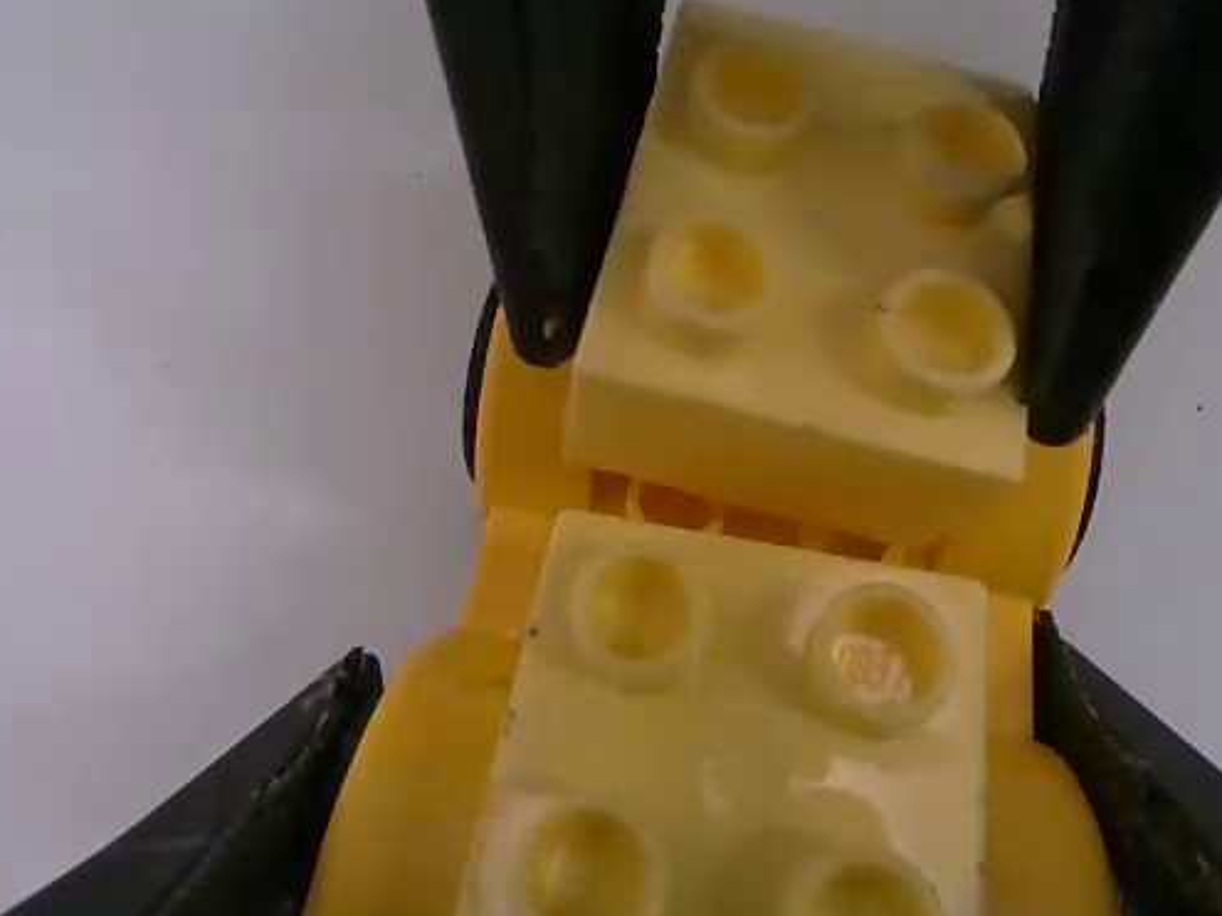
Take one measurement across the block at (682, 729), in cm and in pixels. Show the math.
Real size ≈ 3.1 cm
Endpoints: (504, 725), (983, 736)
Size in pixels = √((983 − 504)² + (736 − 725)²) = 479 px
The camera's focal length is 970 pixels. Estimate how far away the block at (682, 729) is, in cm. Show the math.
Depth = focal length × real size / size in pixels = 970 × 3.1 / 479 = 6.3 cm
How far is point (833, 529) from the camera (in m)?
0.077
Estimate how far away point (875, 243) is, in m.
0.073
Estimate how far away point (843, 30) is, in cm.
15.4
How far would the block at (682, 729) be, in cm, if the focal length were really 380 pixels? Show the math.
Depth = focal length × real size / size in pixels = 380 × 3.1 / 479 = 2.5 cm
